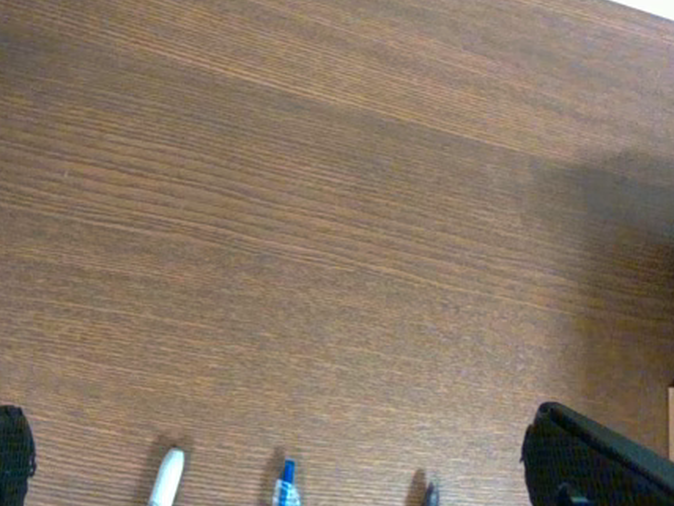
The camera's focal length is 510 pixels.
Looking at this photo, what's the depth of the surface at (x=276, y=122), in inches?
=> Seen from the camera, the surface at (x=276, y=122) lies at a depth of 12.1 in.
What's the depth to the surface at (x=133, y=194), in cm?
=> In this image, the depth of the surface at (x=133, y=194) is roughly 27.2 cm.
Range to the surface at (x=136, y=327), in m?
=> From the lens, the surface at (x=136, y=327) is about 0.257 m away.
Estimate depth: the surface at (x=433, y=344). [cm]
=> Along the camera's viewing axis, the surface at (x=433, y=344) is 30.7 cm out.
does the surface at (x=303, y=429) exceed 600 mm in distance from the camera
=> no
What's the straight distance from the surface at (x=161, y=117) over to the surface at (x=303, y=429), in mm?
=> The surface at (x=161, y=117) and the surface at (x=303, y=429) sit about 192 mm from each other.
